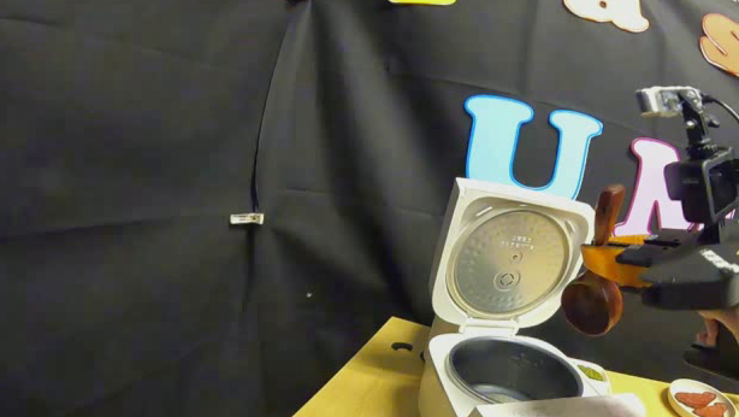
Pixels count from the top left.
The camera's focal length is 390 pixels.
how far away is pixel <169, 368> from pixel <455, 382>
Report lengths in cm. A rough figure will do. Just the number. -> 69
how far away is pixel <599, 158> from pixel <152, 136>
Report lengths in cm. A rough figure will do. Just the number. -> 98
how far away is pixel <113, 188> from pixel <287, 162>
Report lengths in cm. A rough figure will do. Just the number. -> 48
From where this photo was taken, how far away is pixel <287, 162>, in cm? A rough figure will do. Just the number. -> 101
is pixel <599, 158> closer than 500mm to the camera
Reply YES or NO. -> NO.
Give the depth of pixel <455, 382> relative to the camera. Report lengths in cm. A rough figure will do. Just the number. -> 43
